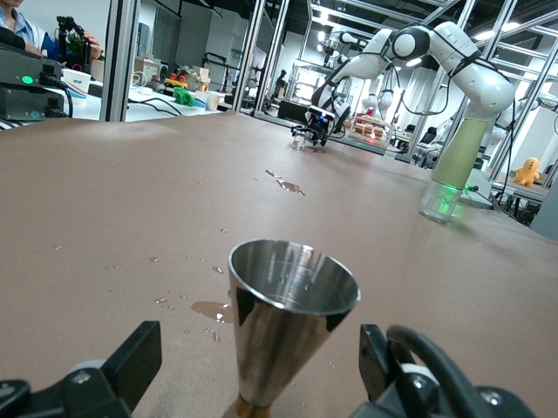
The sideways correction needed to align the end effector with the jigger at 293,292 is 1.5 cm to the right.
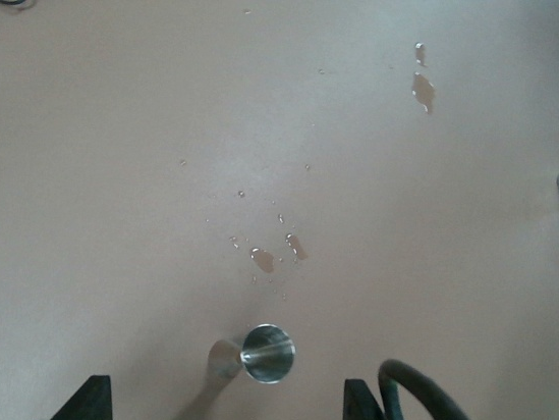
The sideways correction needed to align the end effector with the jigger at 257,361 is 1.4 cm to the right.
